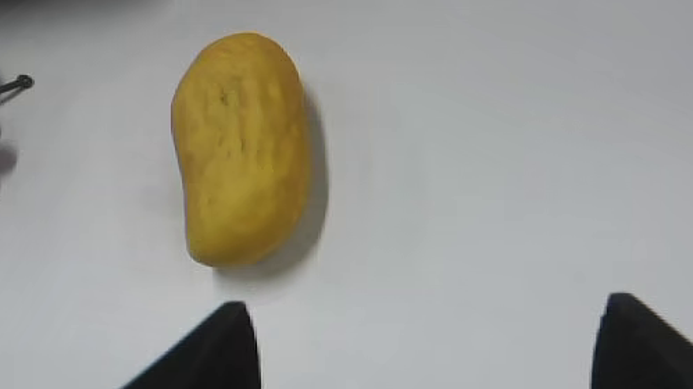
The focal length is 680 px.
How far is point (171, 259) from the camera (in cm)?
32.8
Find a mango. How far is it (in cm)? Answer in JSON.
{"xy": [238, 103], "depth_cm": 30.5}
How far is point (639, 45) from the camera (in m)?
0.393
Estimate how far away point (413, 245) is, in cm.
33.8
